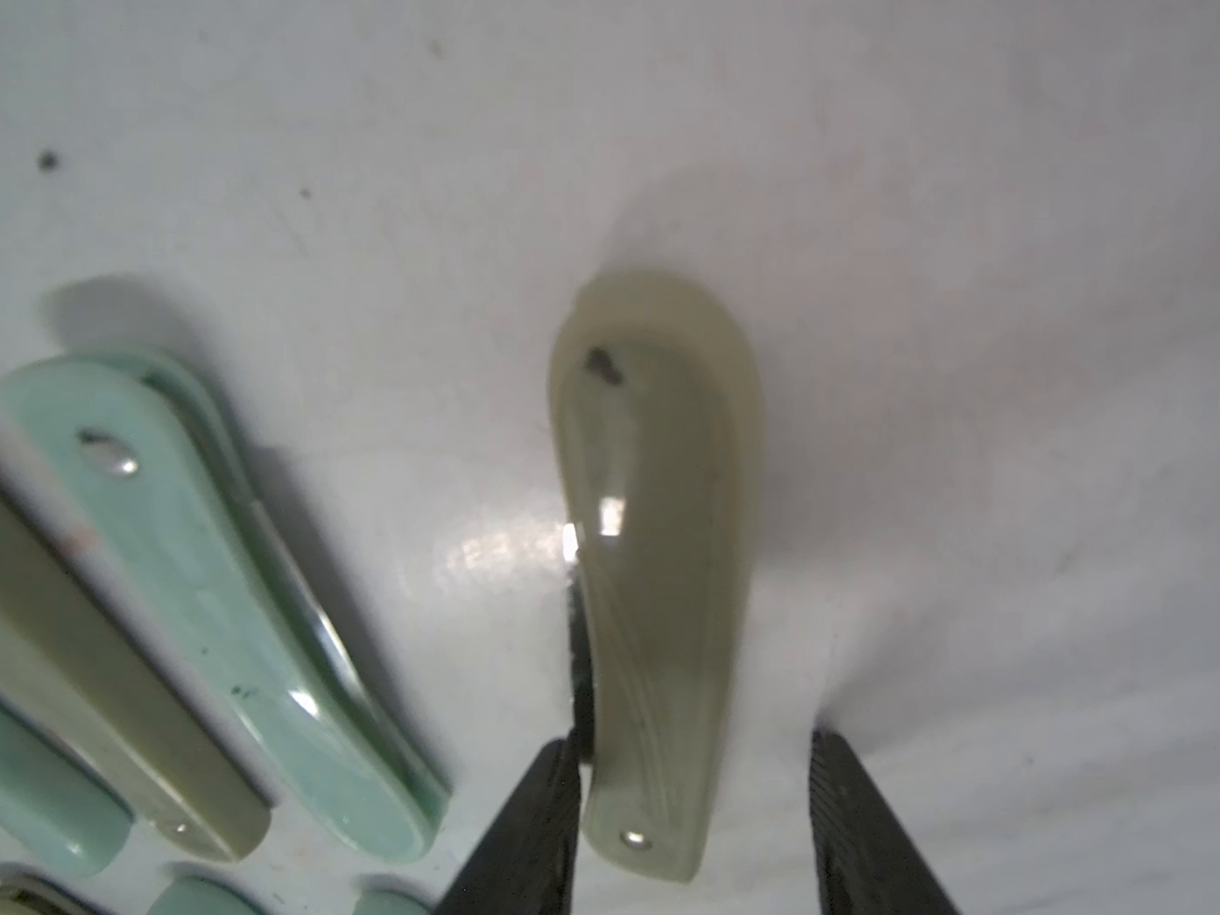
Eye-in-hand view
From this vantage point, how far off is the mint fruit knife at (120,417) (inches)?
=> 3 inches
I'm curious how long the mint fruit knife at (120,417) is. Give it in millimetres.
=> 92 millimetres
